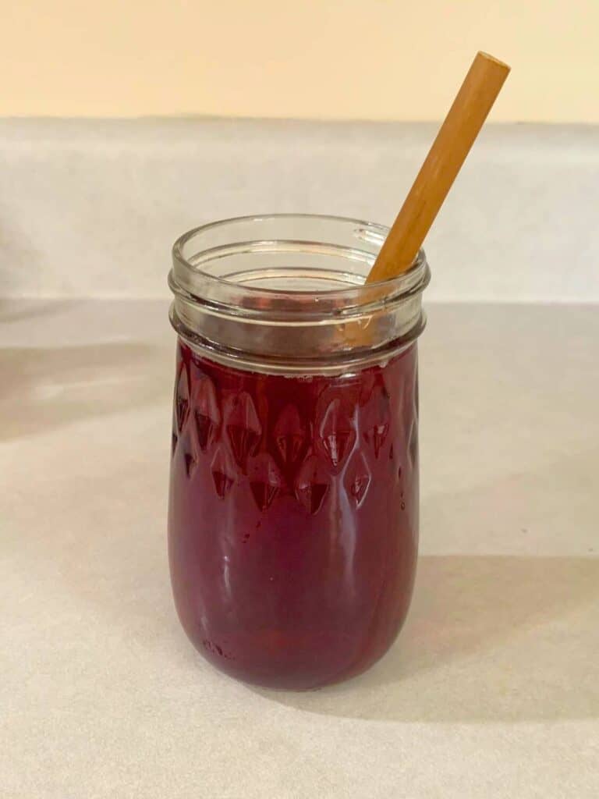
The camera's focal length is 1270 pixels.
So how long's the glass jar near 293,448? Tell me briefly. Measured along its longest side, the glass jar near 293,448 is about 135mm.
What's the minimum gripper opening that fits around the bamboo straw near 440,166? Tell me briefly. In reality, the bamboo straw near 440,166 is 9mm wide.
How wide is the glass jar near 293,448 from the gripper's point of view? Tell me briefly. The breadth of the glass jar near 293,448 is about 69mm.
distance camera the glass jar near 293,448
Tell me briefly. The distance from the camera to the glass jar near 293,448 is 351mm.
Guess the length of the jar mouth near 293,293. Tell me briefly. The span of the jar mouth near 293,293 along its longest direction is 70mm.
